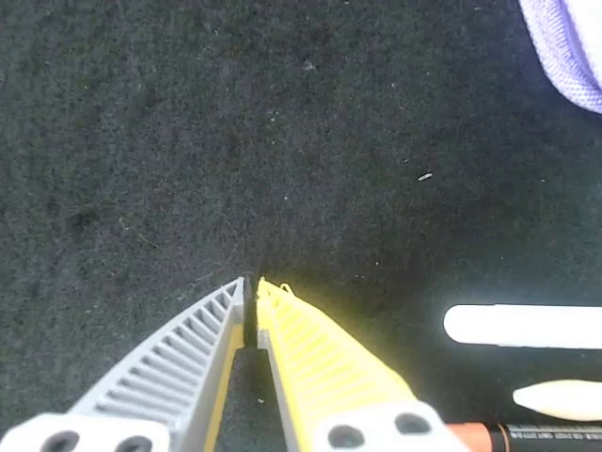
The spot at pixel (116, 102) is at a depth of 146 millimetres.
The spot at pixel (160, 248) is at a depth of 141 millimetres.
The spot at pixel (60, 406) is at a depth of 138 millimetres.
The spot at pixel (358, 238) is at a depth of 139 millimetres.
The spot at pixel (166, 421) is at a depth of 76 millimetres.
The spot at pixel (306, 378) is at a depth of 88 millimetres.
